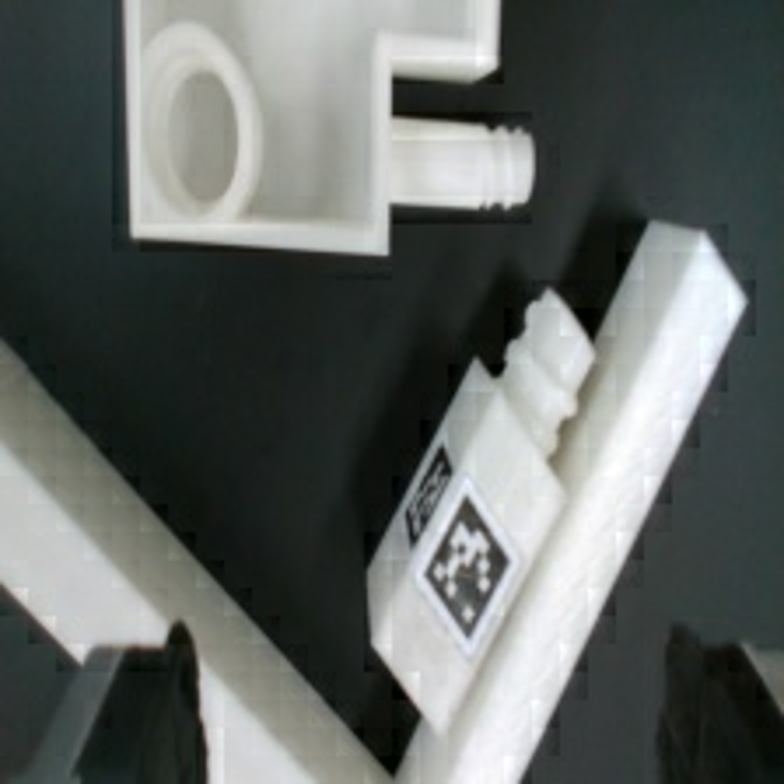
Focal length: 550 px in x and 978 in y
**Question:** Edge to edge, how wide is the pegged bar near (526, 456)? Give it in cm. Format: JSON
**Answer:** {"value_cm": 4.6}

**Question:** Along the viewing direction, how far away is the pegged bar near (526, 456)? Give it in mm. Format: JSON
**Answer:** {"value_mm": 172}

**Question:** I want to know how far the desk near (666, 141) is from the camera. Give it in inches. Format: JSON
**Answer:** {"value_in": 7.8}

